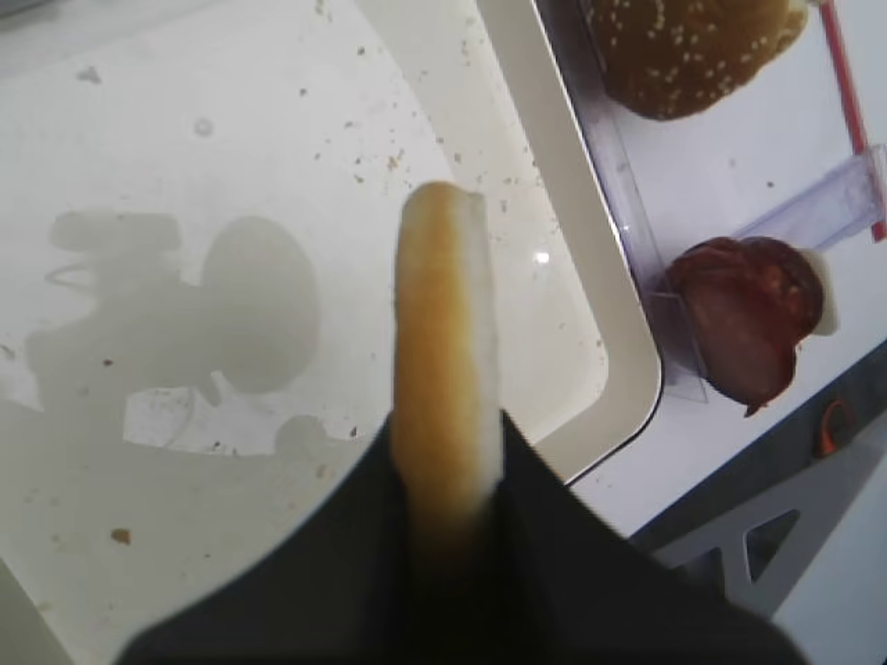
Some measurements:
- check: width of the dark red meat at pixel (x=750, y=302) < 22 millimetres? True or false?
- False
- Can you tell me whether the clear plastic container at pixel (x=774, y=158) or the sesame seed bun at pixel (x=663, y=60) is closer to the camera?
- Should be the sesame seed bun.
